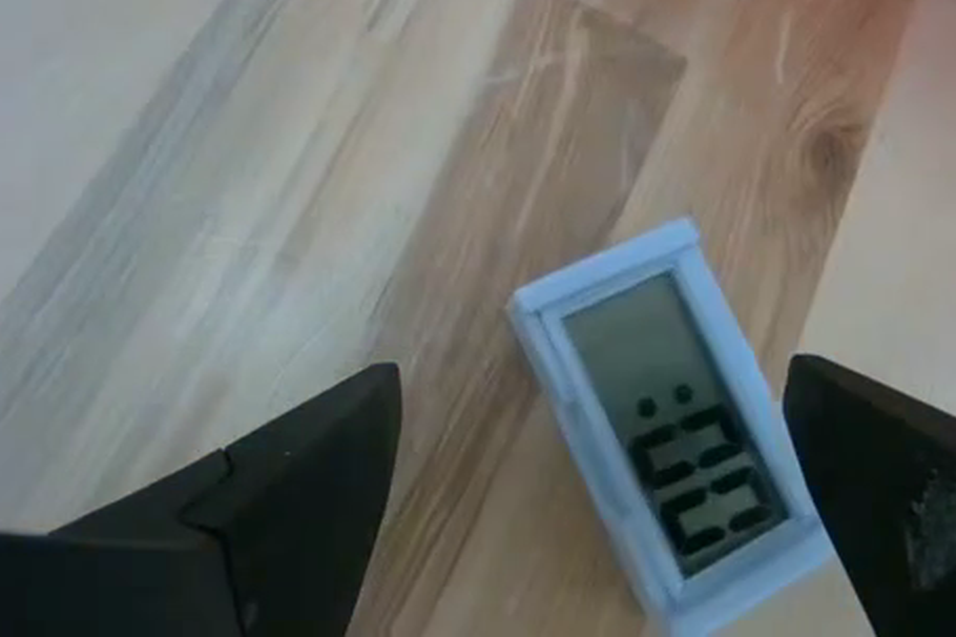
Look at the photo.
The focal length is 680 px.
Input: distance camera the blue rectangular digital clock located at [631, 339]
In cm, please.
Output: 12.5 cm
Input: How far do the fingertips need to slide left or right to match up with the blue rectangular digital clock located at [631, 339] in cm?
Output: Right 0.7 cm
